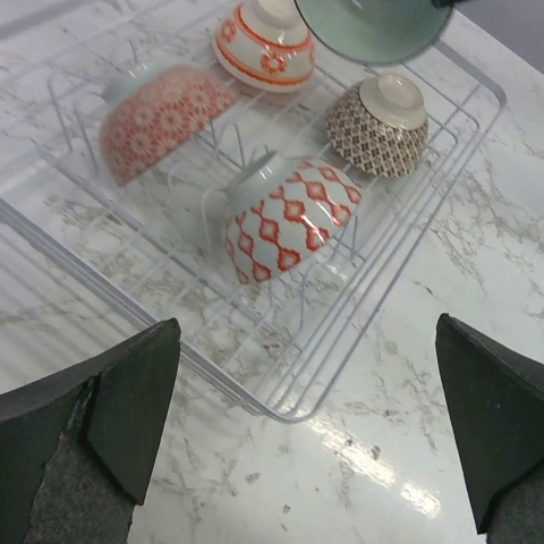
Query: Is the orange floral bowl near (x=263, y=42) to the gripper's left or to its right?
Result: left
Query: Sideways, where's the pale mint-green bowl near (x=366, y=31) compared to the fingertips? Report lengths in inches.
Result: 1.5 inches right
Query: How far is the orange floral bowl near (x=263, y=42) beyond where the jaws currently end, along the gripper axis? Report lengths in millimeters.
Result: 375 millimeters
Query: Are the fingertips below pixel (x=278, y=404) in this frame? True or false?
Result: false
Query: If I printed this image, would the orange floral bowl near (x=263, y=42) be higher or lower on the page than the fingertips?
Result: higher
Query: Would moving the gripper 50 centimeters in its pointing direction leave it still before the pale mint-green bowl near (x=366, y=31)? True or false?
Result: false
